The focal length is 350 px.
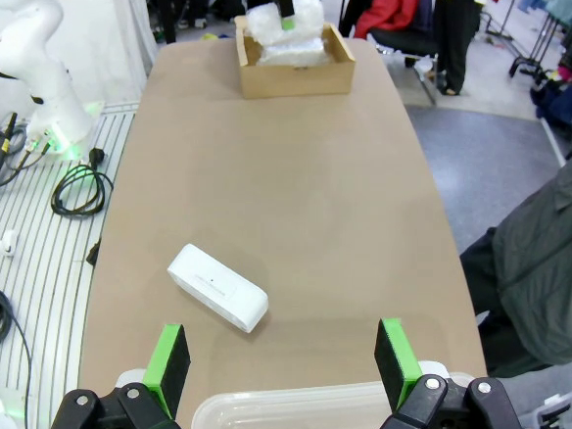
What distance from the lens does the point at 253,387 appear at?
42.9 centimetres

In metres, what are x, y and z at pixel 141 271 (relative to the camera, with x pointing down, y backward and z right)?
(0.087, -0.516, -0.223)

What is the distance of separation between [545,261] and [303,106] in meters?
0.582

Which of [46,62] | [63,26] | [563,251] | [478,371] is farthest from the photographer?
[63,26]

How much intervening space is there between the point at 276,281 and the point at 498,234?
1.650 feet

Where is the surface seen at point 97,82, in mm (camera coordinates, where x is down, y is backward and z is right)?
(-796, -1823, -1111)

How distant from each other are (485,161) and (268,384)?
7.019 feet

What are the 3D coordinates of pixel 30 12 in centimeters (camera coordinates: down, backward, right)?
(-43.1, -51.7, -52.4)

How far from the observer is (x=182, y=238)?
1.814 feet

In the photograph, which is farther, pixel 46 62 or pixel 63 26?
pixel 63 26

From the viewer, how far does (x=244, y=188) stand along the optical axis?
613 mm

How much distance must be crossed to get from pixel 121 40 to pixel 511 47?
3647 millimetres

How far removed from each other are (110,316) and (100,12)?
5.599 feet

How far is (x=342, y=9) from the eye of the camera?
217.8 cm

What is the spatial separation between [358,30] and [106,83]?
63.17 inches

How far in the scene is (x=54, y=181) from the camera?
2.546 feet

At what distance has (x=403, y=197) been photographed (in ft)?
2.021

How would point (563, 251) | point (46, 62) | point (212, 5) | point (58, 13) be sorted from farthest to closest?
point (212, 5) > point (46, 62) > point (58, 13) > point (563, 251)

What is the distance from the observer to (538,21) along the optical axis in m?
3.647

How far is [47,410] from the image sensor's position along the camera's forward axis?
1.587ft

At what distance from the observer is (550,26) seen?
8.017ft

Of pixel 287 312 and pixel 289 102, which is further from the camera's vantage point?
pixel 289 102

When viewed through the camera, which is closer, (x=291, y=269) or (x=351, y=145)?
(x=291, y=269)
